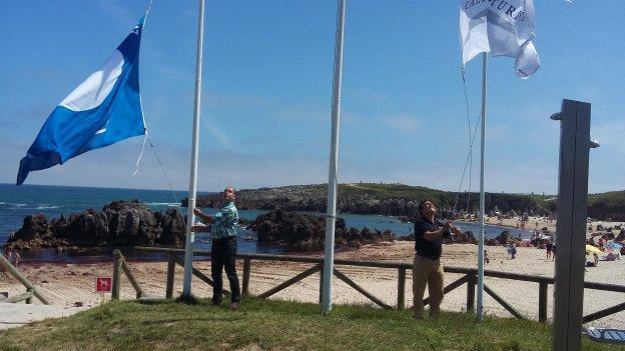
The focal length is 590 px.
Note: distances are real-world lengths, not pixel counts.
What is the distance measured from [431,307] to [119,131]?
5886 mm

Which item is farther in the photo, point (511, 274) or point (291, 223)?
point (291, 223)

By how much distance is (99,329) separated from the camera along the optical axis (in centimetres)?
780

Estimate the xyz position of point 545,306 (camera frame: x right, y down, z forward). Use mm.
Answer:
(4140, 2332, 10508)

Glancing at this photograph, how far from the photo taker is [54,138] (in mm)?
9258

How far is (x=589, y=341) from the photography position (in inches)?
291

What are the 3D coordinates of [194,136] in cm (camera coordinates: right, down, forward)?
(-199, -66, 999)

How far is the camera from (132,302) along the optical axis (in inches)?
390

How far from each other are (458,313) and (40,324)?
6.54m

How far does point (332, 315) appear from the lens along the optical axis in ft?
28.1

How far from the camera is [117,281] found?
12000 mm

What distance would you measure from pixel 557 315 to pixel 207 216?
640 cm

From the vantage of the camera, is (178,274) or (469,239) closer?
(178,274)

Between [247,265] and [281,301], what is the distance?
151 cm

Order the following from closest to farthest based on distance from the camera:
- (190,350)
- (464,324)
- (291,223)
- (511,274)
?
(190,350) → (464,324) → (511,274) → (291,223)

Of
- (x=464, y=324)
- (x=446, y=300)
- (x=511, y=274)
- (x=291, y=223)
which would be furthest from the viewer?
(x=291, y=223)

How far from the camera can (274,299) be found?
10.9 m

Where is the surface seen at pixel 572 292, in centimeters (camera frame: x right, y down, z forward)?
(197, 89, 449)

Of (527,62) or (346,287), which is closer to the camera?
(527,62)

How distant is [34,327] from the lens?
8.48 metres

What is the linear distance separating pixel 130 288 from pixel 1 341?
1421cm

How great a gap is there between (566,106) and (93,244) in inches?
1823

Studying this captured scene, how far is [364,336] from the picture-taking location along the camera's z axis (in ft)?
22.9
